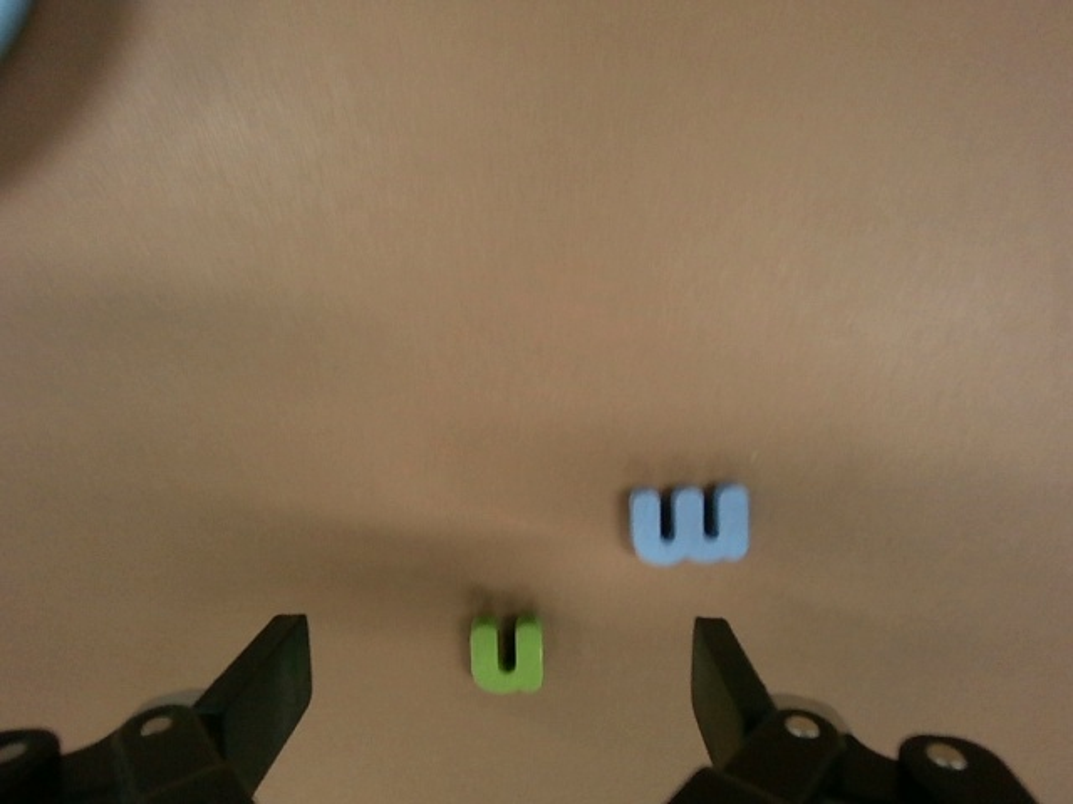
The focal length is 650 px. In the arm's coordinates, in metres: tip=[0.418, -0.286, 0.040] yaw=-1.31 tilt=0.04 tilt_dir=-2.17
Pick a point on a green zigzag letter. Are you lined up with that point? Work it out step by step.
Green zigzag letter: at (497, 679)
Where the gripper would land: (506, 581)
Error right in the picture ≈ -0.004 m
Error up in the picture ≈ -0.029 m
Picture right, in the arm's axes = (cos(yaw), sin(yaw)) = (cos(-1.31), sin(-1.31)) = (0.258, -0.966)
Picture up, in the arm's axes = (-sin(yaw), cos(yaw)) = (0.966, 0.258)
Move = error right · picture right + error up · picture up = -0.004 · (0.258, -0.966) + (-0.029) · (0.966, 0.258) = (-0.029, -0.004) m
New position = tip + move = (0.418, -0.286) + (-0.029, -0.004) = (0.389, -0.290) m
Distance to move = √((-0.029)² + (-0.004)²) = 0.029 m
Lined up (within 0.02 m)? 0.029 ≥ 0.02, so no
